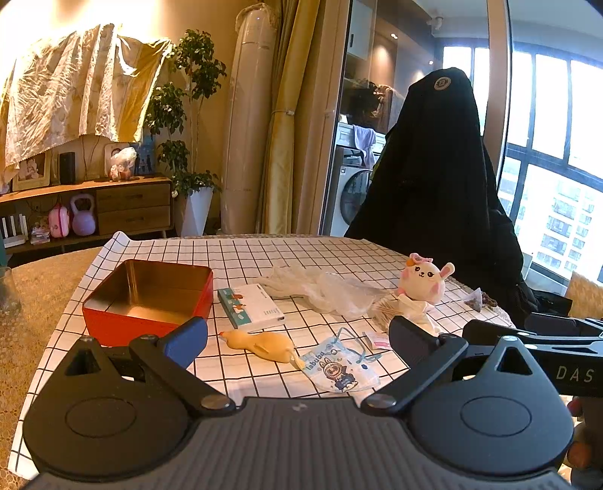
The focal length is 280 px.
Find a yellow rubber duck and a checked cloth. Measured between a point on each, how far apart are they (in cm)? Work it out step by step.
Yellow rubber duck: at (259, 342), depth ≈ 38.3 cm
Checked cloth: at (241, 252), depth ≈ 72.7 cm
Difference in the image plane ≈ 15.7 cm
Depth difference = 72.7 − 38.3 = 34.4 cm
Distance = √(difference in the image plane² + depth difference²) = √(15.7² + 34.4²) = 37.8 cm
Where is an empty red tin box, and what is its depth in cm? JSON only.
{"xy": [147, 297], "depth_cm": 49.0}
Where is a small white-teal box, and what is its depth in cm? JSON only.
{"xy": [250, 307], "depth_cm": 46.2}
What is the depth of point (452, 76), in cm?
76.9
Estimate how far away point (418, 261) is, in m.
0.576
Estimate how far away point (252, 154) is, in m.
1.832
